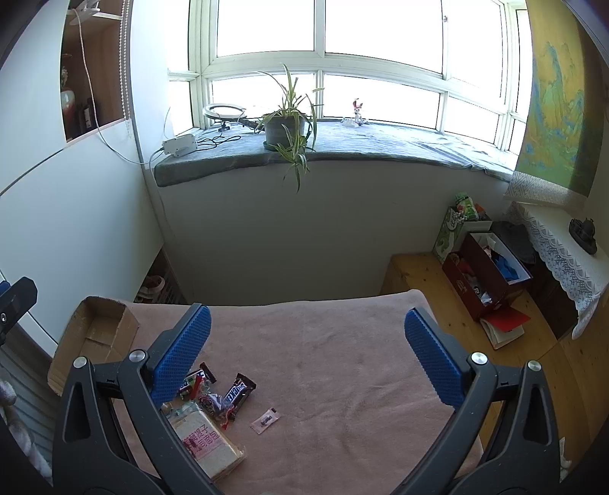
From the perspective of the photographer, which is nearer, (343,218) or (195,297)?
(343,218)

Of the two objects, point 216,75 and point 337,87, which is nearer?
point 216,75

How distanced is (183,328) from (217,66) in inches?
57.76

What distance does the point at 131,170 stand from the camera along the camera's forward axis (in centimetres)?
59.2

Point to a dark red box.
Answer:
[483, 274]

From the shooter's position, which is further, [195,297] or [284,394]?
[195,297]

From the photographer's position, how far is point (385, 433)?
0.818 ft

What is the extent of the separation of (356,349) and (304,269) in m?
0.573

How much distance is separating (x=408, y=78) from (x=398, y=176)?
0.941 metres

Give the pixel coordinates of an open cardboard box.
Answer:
(95, 335)

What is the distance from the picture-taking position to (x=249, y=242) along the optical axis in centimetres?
84.0

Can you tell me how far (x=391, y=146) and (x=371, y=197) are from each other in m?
0.236

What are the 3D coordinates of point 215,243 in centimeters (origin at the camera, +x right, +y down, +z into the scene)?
(-33.8, 0.7, 83.0)

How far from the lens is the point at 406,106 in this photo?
1.249 metres

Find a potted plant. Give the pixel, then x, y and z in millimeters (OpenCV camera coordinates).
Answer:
(286, 126), at (-61, -352, 655)

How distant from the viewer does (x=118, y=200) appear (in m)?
0.538

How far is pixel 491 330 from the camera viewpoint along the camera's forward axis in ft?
1.979

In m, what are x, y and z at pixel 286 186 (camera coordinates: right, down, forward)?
(-0.063, -0.176, 0.735)

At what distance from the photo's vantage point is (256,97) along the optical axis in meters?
1.174

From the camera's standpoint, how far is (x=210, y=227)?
78.9 centimetres
